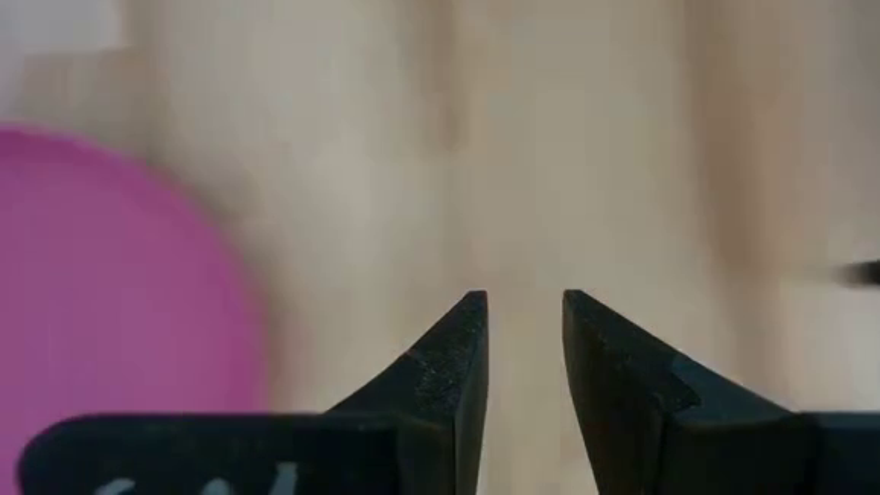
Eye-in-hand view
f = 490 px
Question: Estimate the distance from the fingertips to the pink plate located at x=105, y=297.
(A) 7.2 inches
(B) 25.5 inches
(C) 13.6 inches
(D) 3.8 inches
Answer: (A) 7.2 inches

